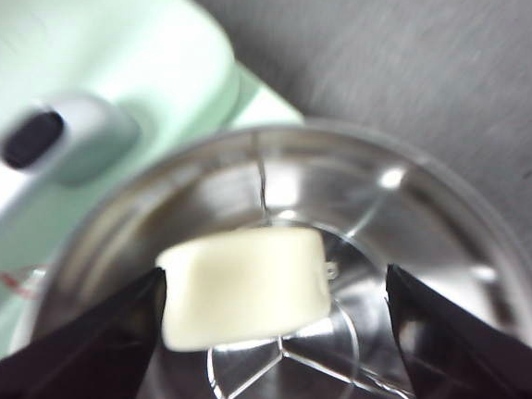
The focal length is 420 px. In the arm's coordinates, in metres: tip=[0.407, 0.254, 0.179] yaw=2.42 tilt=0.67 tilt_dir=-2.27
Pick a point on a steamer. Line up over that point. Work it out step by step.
Steamer: at (454, 218)
Spot straight below the gripper: (278, 282)
Error right in the image: about 0.052 m
Error up in the image: about 0.019 m
Image right, in the arm's axes = (cos(yaw), sin(yaw)) = (cos(2.42), sin(2.42)) = (-0.751, 0.661)
Image up, in the arm's axes = (-sin(yaw), cos(yaw)) = (-0.661, -0.751)
Move = error right * image right + error up * image up = 0.052 * (-0.751, 0.661) + 0.019 * (-0.661, -0.751) = (-0.052, 0.020) m
New position = tip + move = (0.407, 0.254) + (-0.052, 0.020) = (0.355, 0.274) m
Length of the move = sqrt((-0.052)^2 + 0.020^2) = 0.056 m
Lined up before the move (within 0.02 m)? 0.056 >= 0.02, so no
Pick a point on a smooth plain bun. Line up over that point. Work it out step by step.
Smooth plain bun: at (245, 285)
Spot straight below the gripper: (278, 282)
Error right in the image: about -0.011 m
Error up in the image: about -0.001 m
Image right, in the arm's axes = (cos(yaw), sin(yaw)) = (cos(2.42), sin(2.42)) = (-0.751, 0.661)
Image up, in the arm's axes = (-sin(yaw), cos(yaw)) = (-0.661, -0.751)
Move = error right * image right + error up * image up = -0.011 * (-0.751, 0.661) + (-0.001) * (-0.661, -0.751) = (0.009, -0.007) m
New position = tip + move = (0.407, 0.254) + (0.009, -0.007) = (0.416, 0.247) m
Length of the move = sqrt(0.009^2 + (-0.007)^2) = 0.011 m
Lined up before the move (within 0.02 m)? 0.011 < 0.02, so yes
